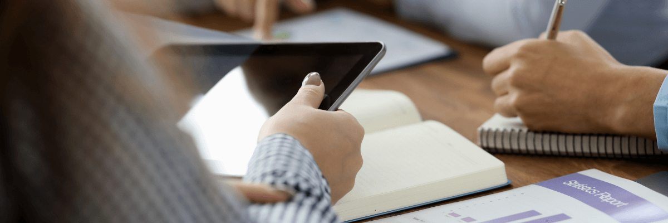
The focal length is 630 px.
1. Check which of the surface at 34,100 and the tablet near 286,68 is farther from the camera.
the tablet near 286,68
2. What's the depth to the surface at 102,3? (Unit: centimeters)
29.9cm
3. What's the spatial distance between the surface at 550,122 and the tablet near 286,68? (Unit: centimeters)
23.9cm
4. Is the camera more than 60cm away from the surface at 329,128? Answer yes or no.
no
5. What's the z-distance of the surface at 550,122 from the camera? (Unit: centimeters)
56.0cm
